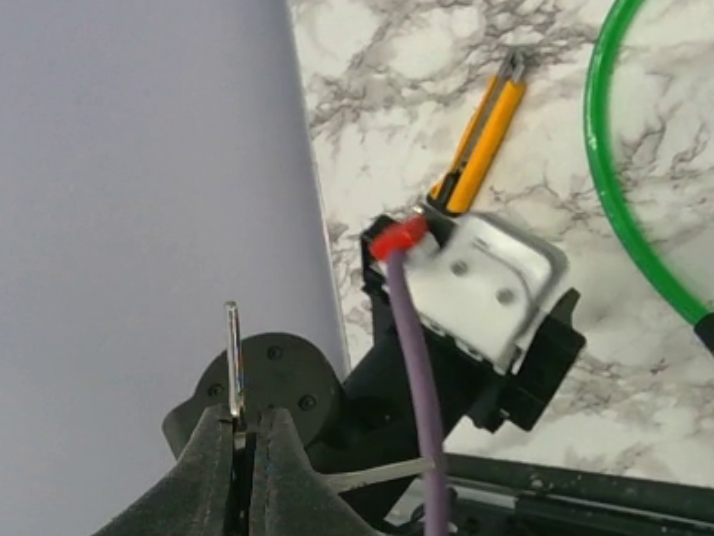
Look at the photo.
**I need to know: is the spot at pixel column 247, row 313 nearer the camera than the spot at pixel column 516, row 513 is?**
no

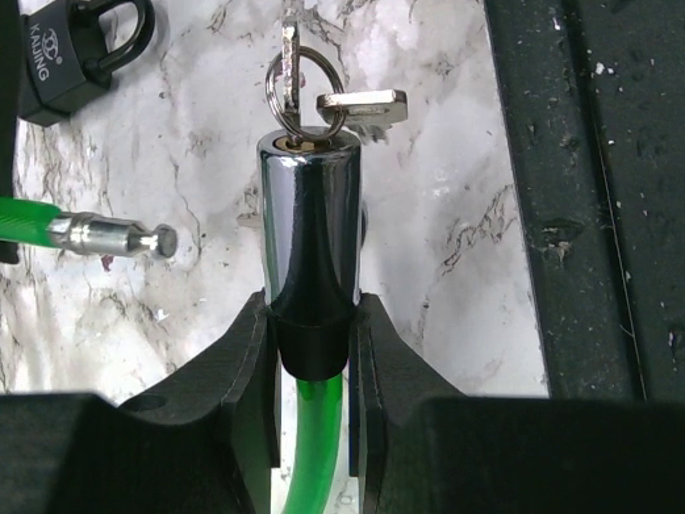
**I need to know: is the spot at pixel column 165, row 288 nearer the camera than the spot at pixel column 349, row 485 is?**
no

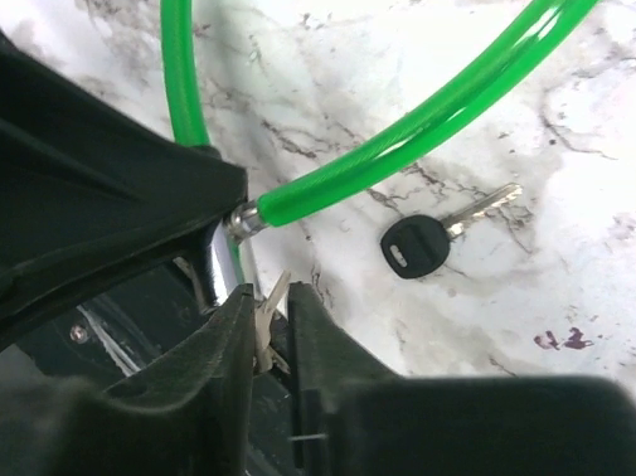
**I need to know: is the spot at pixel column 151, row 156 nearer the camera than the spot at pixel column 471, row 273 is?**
yes

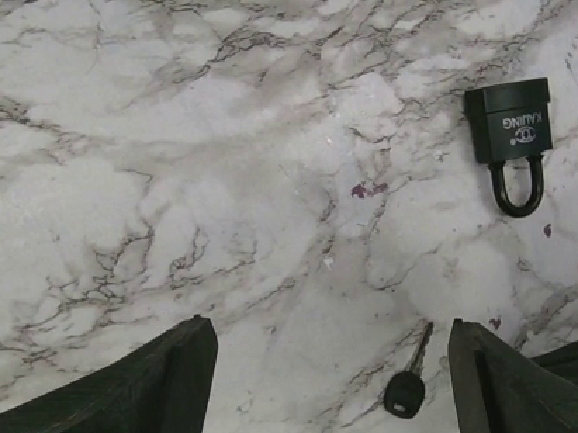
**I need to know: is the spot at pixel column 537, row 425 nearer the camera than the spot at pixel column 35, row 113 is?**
yes

